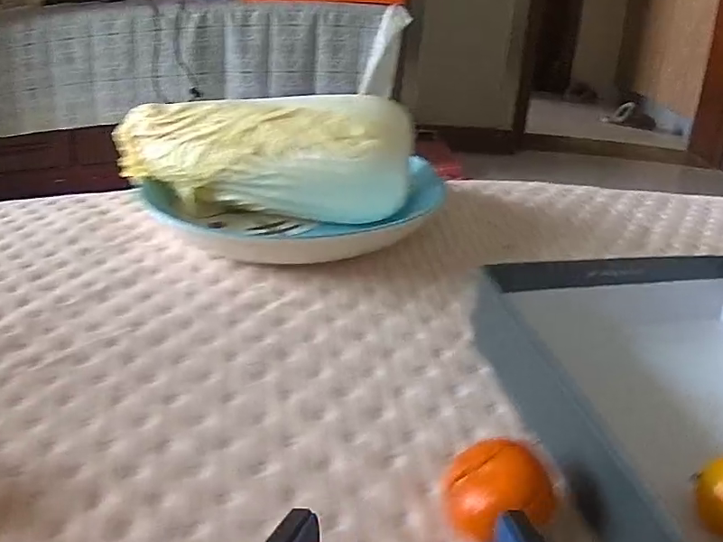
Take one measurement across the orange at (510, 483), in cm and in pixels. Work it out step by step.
Actual size ≈ 3.7 cm
Edges: (445, 506), (546, 471)
Apparent size = √((546 - 445)² + (506 - 471)²) = 107 px
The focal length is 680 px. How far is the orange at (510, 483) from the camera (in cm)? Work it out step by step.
Distance from the camera = focal length × actual size / apparent size = 680 × 3.7 / 107 = 23.5 cm
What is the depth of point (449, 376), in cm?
31.8
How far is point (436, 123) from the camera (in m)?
2.147
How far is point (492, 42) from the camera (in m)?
2.011
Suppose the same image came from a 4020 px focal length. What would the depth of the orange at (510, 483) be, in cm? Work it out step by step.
Distance from the camera = focal length × actual size / apparent size = 4020 × 3.7 / 107 = 139.0 cm
